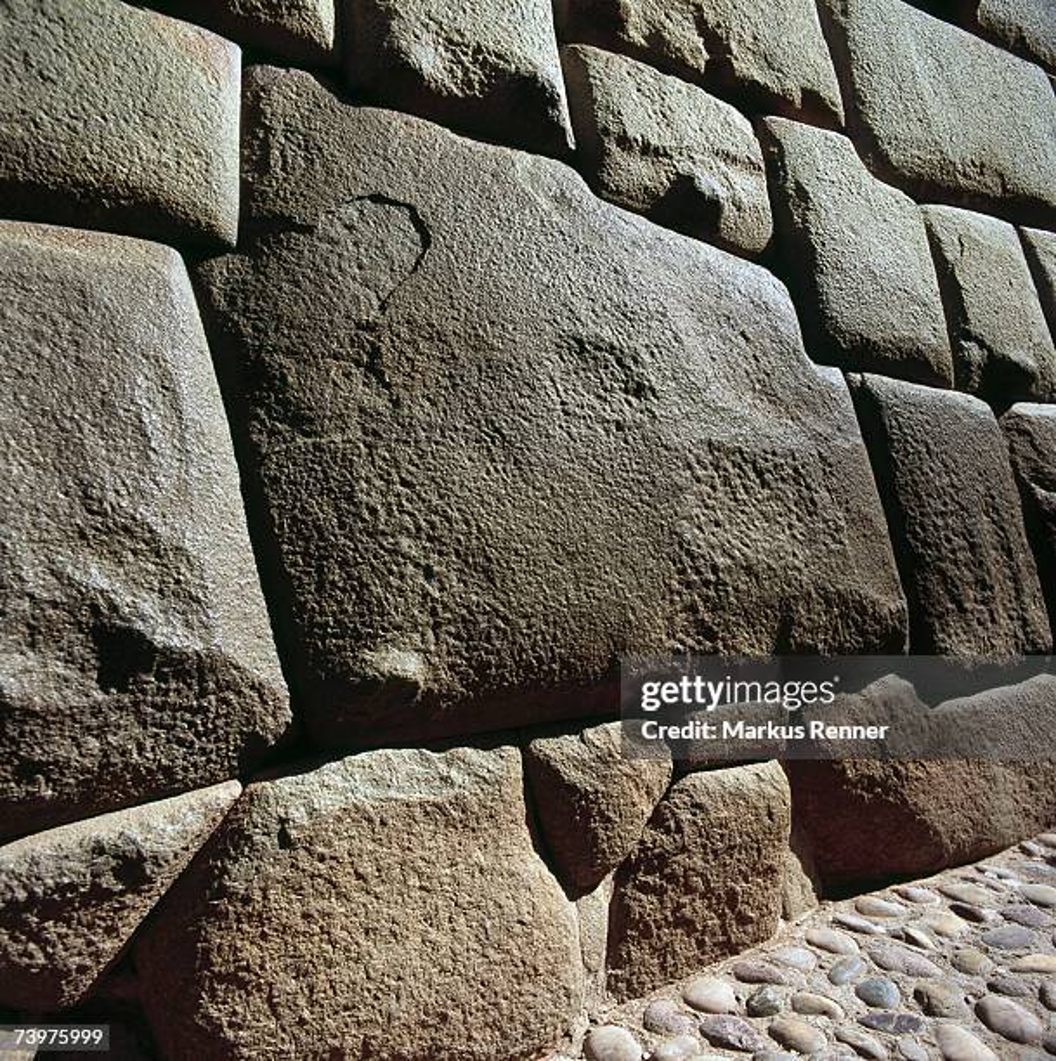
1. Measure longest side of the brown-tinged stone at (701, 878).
Approximately 0.50 m.
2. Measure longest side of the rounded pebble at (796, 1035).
Approximately 0.10 m.
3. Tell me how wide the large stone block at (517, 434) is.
Approximately 1.31 m.
